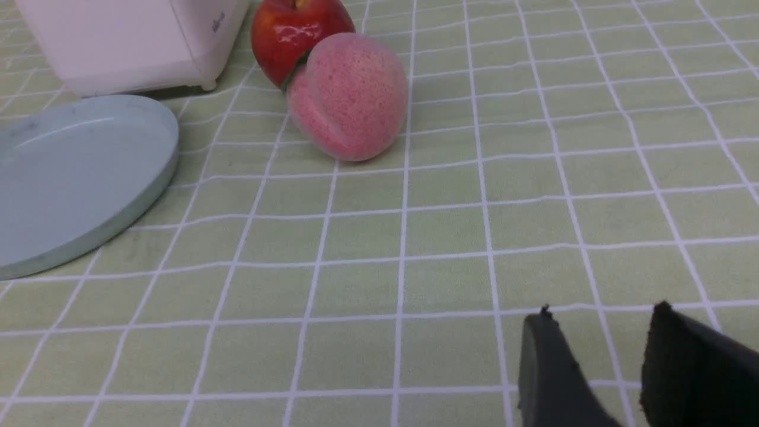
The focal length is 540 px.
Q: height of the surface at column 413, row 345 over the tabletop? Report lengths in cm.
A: 0cm
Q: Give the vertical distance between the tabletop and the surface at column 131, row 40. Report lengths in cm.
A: 6cm
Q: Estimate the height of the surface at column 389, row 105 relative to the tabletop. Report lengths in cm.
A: 4cm
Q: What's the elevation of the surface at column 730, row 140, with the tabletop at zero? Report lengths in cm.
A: 0cm
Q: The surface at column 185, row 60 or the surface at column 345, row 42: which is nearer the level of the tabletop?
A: the surface at column 185, row 60
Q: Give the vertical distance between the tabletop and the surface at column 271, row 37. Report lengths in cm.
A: 6cm
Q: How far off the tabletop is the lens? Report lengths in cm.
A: 22cm
